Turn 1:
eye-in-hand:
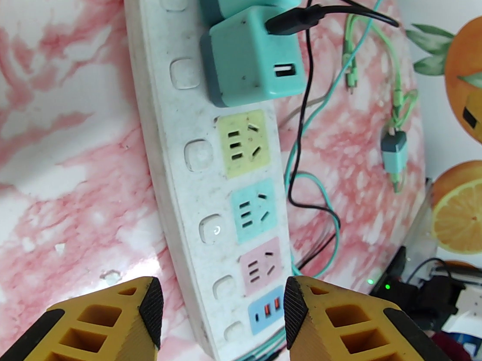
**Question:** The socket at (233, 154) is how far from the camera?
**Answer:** The camera is 16.1 centimetres from the socket at (233, 154).

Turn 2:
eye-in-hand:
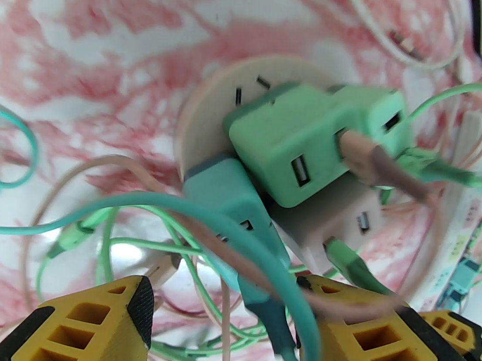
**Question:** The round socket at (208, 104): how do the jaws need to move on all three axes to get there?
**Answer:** Shift 0.2 centimetres right, 4.0 centimetres up and 6.2 centimetres forward.

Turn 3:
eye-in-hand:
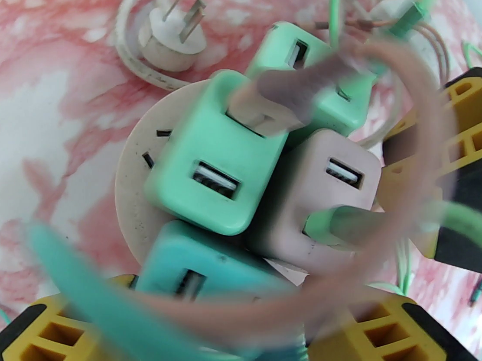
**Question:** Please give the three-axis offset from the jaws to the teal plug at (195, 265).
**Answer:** It's 0.2 centimetres left, 2.7 centimetres up and 1.6 centimetres back.

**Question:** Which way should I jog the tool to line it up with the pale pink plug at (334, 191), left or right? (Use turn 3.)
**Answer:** Should be right.

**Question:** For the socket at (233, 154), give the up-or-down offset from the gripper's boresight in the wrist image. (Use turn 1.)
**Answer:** Approximately 0.5 centimetres up.

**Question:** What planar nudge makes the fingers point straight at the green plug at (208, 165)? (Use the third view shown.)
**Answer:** You'd go 0.2 centimetres right and 4.5 centimetres up.

